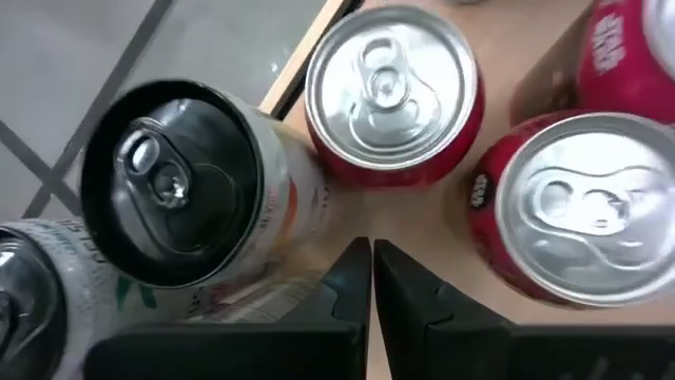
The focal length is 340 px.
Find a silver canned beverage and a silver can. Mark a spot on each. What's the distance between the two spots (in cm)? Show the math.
Silver canned beverage: at (394, 110), depth ≈ 10.5 cm
Silver can: at (584, 196), depth ≈ 9.3 cm
Offset across the image ≈ 5.7 cm
Depth offset = 10.5 − 9.3 = 1.2 cm
Distance = √(offset across the image² + depth offset²) = √(5.7² + 1.2²) = 5.8 cm
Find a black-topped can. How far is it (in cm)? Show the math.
Pixel: (205, 191)
Edges: (144, 86), (242, 270)
Size in pixels = √((242 − 144)² + (270 − 86)²) = 208 px
Actual size ≈ 5.7 cm
Distance from the camera = focal length × actual size ÷ size in pixels = 340 × 5.7 ÷ 208 = 9.3 cm
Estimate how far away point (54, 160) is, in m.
1.393
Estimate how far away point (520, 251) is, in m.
0.096
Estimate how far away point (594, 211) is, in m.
0.093
